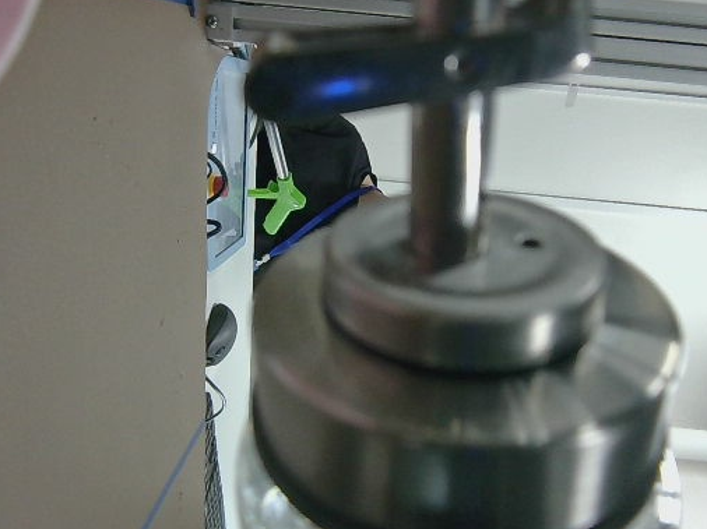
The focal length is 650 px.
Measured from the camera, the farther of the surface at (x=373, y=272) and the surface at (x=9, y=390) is the surface at (x=9, y=390).
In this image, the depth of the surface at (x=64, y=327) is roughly 35.3 cm.
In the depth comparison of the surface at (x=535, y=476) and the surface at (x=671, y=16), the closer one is the surface at (x=535, y=476).
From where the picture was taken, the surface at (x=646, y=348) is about 14.9 cm away.
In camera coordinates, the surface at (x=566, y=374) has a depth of 13.6 cm.
